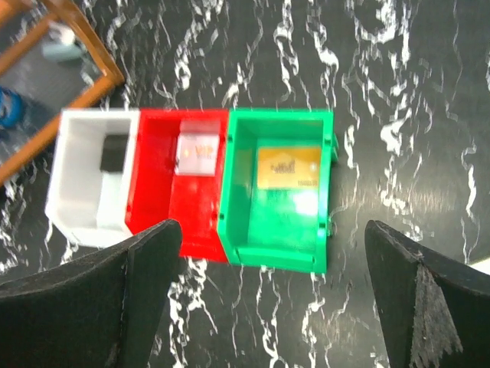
1. How long is the white bin seen at (87,192) please?
18.8 cm
2. Checking: how far is the white bin seen at (87,192) from my camera right now?
47.8 cm
